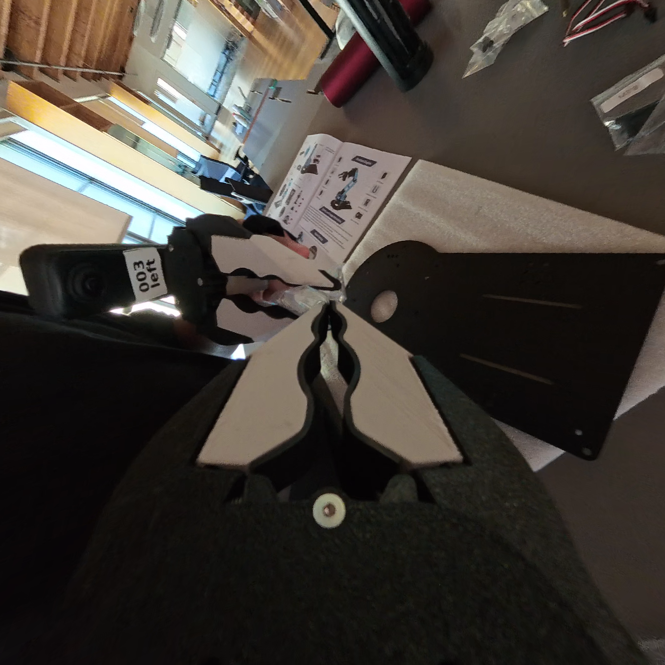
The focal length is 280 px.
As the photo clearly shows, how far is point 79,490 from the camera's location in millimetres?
201

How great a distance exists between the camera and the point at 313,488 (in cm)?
27.9

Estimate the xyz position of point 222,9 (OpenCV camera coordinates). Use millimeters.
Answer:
(-1960, -5781, 4989)

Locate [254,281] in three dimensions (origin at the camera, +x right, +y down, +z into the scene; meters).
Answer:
(-0.063, -0.041, 0.226)

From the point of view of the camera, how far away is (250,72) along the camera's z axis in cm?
499.4

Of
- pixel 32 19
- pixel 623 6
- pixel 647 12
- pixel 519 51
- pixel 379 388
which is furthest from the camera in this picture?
pixel 32 19

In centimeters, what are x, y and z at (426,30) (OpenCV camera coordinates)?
(14.1, -45.4, 42.0)

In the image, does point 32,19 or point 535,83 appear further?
point 32,19

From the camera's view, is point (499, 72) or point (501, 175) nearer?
point (501, 175)

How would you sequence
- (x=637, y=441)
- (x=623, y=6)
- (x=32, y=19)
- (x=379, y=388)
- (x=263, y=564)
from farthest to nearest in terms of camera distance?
1. (x=32, y=19)
2. (x=623, y=6)
3. (x=637, y=441)
4. (x=379, y=388)
5. (x=263, y=564)

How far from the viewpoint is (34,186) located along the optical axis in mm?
2582

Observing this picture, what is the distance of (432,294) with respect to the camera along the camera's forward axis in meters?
0.28

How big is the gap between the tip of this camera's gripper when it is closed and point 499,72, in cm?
34.9

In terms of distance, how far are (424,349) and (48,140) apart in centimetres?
542.0

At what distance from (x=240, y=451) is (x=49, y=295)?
17.4cm

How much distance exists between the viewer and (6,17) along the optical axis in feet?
10.84

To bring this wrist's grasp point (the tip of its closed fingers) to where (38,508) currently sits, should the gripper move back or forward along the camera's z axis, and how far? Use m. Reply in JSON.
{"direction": "forward", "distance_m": 0.032}

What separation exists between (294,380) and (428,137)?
39.6 cm

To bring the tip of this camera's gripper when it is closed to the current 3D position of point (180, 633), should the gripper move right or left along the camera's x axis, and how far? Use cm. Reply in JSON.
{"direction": "left", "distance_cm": 2.0}

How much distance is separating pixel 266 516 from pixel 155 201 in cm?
534.3

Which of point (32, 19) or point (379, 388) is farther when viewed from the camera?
point (32, 19)

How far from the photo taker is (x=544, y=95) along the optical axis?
0.830 feet

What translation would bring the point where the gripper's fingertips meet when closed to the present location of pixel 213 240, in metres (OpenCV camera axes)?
(-0.082, -0.049, 0.040)

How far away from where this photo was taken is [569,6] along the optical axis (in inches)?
10.14

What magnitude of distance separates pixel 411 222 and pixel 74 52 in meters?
7.62

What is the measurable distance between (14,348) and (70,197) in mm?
3724

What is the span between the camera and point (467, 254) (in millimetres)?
261
